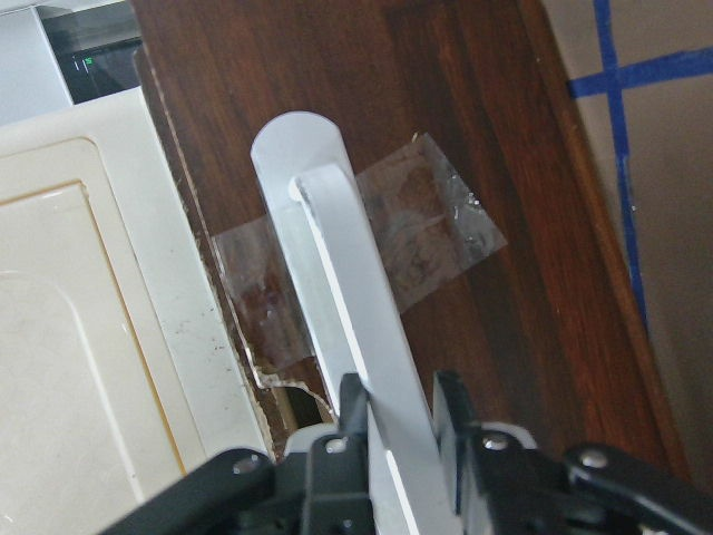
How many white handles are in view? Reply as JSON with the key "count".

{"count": 1}

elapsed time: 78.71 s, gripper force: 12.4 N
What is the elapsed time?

78.71 s

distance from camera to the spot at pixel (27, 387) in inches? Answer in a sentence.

Its depth is about 9.3 inches.

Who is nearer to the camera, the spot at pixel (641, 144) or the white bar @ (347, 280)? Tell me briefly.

The white bar @ (347, 280).

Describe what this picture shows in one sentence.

A black gripper is positioned around a white handle on a dark brown wood-look surface with clear tape on it, next to a cream panel on the left and blue tape on a brownish surface on the right.

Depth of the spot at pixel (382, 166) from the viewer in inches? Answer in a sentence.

I'd estimate 10.2 inches.

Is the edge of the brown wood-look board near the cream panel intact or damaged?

It is damaged, with a chipped, broken edge.

